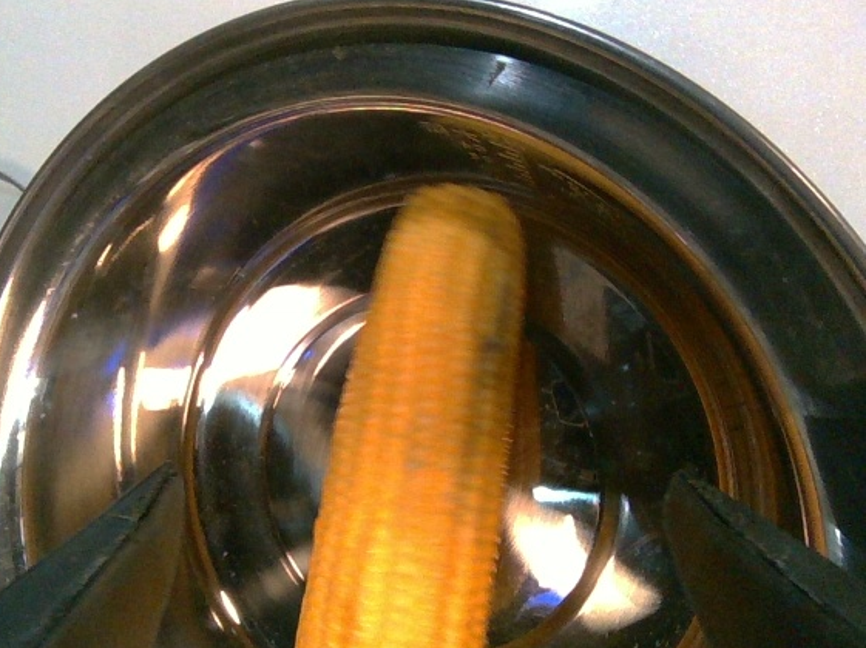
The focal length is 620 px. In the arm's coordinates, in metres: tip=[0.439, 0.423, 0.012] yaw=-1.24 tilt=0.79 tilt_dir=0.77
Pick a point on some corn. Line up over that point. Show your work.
Corn: at (391, 636)
Where the gripper would land: (501, 479)
Error right in the picture: about -0.026 m
Error up in the picture: about -0.039 m
Picture right, in the arm's axes = (cos(yaw), sin(yaw)) = (cos(-1.24), sin(-1.24)) = (0.325, -0.946)
Picture up, in the arm's axes = (-sin(yaw), cos(yaw)) = (0.946, 0.325)
Move = error right * picture right + error up * picture up = -0.026 * (0.325, -0.946) + (-0.039) * (0.946, 0.325) = (-0.045, 0.012) m
Goal = tip + move = (0.439, 0.423) + (-0.045, 0.012) = (0.394, 0.435) m
Distance to move = sqrt((-0.045)^2 + 0.012^2) = 0.047 m
Lined up before moving (within 0.02 m)? 0.047 >= 0.02, so no
